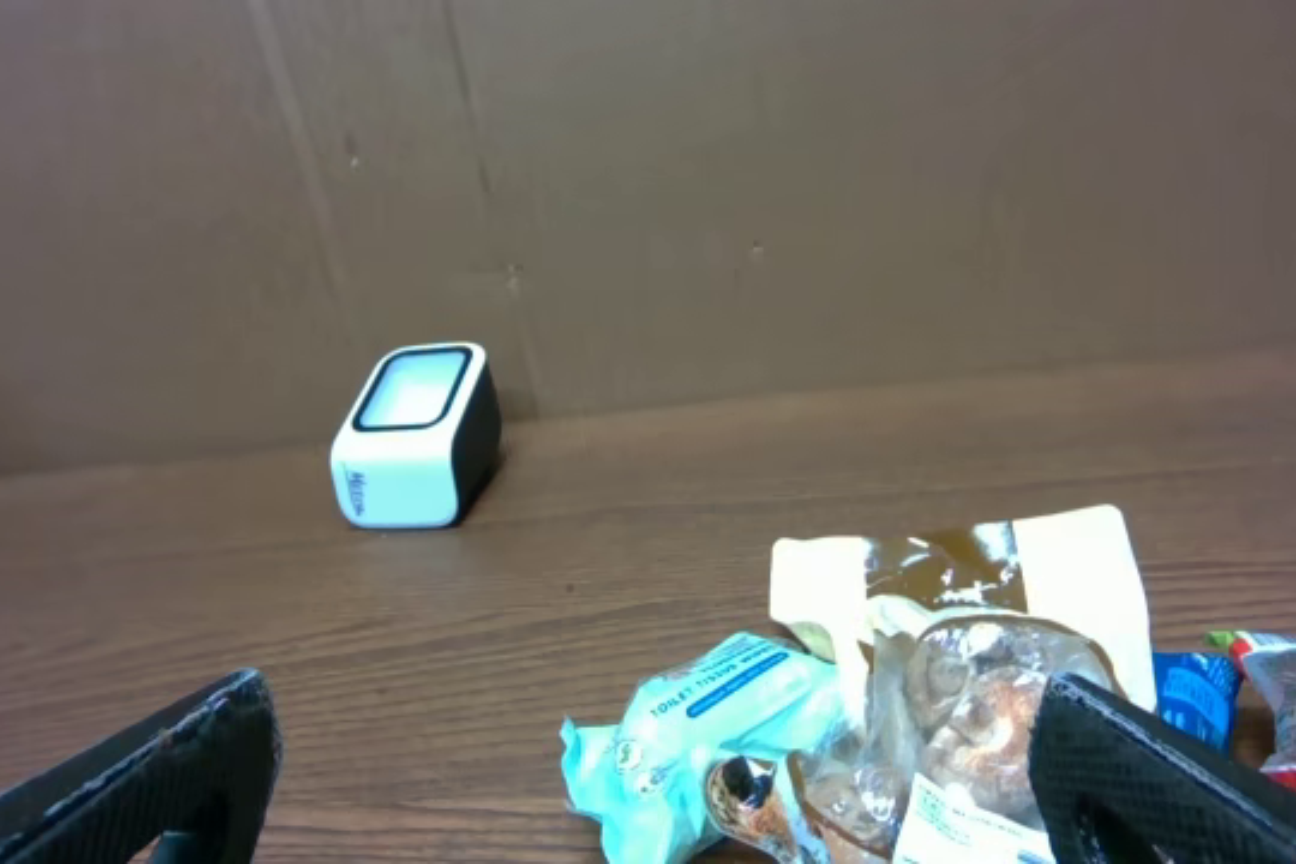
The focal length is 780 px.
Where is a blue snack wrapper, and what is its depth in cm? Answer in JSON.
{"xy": [1198, 680], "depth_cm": 26.6}
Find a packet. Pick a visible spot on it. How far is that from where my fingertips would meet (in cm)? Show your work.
Where the fingertips would meet: at (648, 714), depth: about 9.5 cm
Packet: at (745, 704), depth: about 28.9 cm
Forward = object depth - fingertip depth = 28.9 - 9.5 = 19.4 cm
Right of the fingertips: about 3.5 cm
Down from the fingertips: about 6.7 cm
Total distance = sqrt(forward^2 + right^2 + down^2) = sqrt(19.4^2 + 3.5^2 + 6.7^2) = 20.8 cm
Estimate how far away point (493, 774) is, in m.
0.326
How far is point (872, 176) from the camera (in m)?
0.558
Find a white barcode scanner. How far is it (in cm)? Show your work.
Position in the image: (414, 445)
Edges: (337, 435), (500, 435)
Span in the image = 500 - 337 = 163 px
True span: about 11.3 cm
Distance = focal length * true span / span in the image = 780 * 11.3 / 163 = 54.1 cm
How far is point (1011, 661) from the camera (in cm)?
28.5
